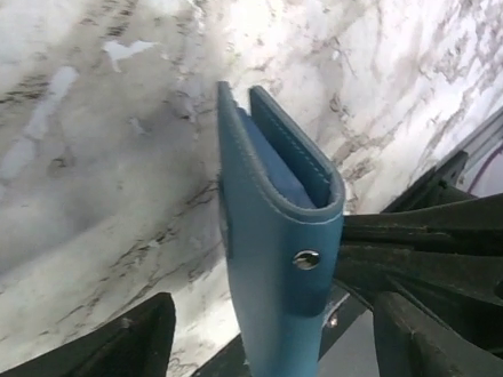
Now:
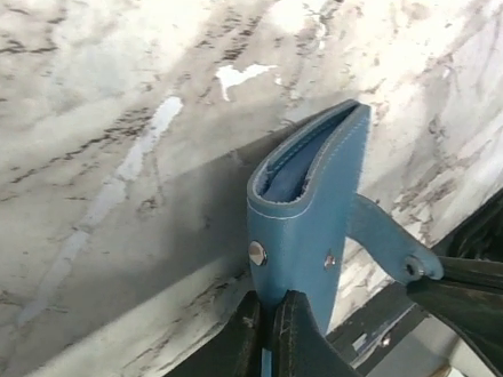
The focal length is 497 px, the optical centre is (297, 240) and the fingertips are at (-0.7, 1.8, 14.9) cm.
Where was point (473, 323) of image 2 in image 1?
[358, 279]
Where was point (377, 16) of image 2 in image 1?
[251, 1]
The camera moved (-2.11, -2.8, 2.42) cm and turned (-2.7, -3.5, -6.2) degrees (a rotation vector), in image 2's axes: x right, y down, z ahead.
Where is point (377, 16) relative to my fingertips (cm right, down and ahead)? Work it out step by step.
Same point in image 1: (251, 1)
Lens distortion: small
Without the rotation = (251, 1) rotated by (2.7, 3.5, 6.2) degrees = (309, -30)
Disparity in x = 309 − 377 = -68 px
Pixels from centre = 309 − 297 = 12 px
Depth = (focal length × move right − pixels from centre × move ahead) ÷ disparity = (497 × (-2.11) − 12 × 2.42) ÷ (-68) = (-1048.67 − 29.04) ÷ (-68) = -1077.71 ÷ (-68) = 15.8 cm
Right of the camera = (x − centre x) × depth ÷ focal length = (377 − 297) × 15.8 ÷ 497 = 2.5 cm
Down from the camera = (y − centre y) × depth ÷ focal length = (16 − 240) × 15.8 ÷ 497 = -7.1 cm
Offset = (right, down, depth) − fingertips = (2.5, -7.1, 15.8) − (-0.7, 1.8, 14.9) = (3.2, -8.9, 0.9) cm
If I closed now, would that point be between the fingertips? no
